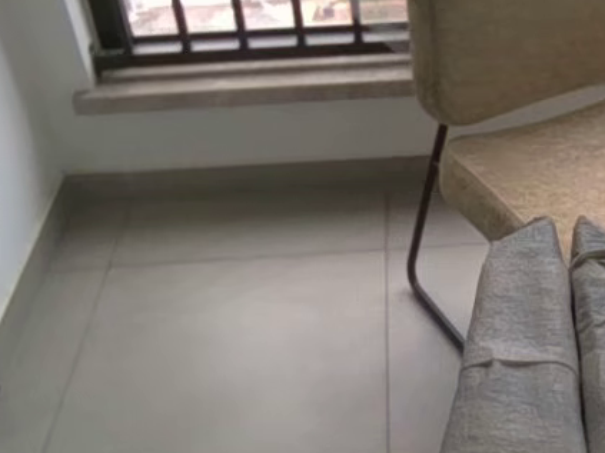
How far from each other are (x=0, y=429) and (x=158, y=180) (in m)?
0.76

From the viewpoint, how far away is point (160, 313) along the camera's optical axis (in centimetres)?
199.9

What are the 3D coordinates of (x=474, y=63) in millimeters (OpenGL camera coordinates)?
(299, 279, -1604)

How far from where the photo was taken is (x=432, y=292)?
1.93 m

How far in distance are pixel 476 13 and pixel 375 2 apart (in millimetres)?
717

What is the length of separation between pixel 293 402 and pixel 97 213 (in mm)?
842

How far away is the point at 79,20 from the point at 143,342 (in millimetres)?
756

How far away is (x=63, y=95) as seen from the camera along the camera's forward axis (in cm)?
225.7

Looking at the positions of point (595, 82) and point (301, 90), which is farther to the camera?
point (301, 90)

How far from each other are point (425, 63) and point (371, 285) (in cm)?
56.6

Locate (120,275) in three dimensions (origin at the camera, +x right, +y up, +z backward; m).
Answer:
(-0.380, -0.112, -2.130)

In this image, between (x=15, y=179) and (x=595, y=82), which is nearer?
(x=595, y=82)

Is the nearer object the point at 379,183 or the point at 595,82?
the point at 595,82

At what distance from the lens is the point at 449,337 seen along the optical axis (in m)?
1.81

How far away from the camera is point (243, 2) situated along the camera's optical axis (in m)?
2.25

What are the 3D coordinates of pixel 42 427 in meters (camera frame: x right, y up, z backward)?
(-0.458, -0.369, -1.770)

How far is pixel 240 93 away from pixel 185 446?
85.2cm

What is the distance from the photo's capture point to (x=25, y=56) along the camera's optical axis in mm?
2204

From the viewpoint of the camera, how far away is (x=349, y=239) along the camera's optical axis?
2.13m

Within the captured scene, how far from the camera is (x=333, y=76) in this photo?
2.19 meters

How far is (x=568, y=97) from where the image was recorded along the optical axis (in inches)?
68.05
